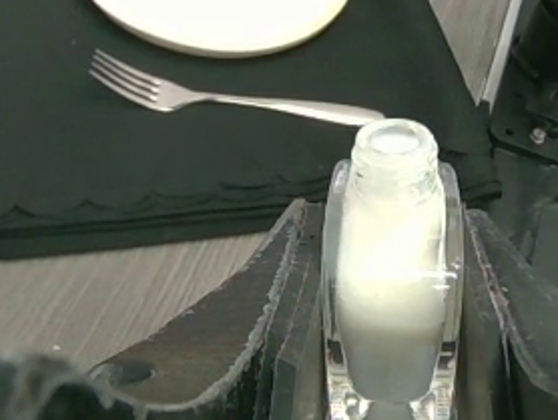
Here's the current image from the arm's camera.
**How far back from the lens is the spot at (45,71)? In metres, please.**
0.52 metres

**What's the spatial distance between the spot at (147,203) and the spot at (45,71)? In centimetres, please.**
12 centimetres

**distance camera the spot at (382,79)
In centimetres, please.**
56 centimetres

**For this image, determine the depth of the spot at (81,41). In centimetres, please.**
54 centimetres

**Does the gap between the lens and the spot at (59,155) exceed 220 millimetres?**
yes

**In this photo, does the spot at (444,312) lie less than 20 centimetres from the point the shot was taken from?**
yes

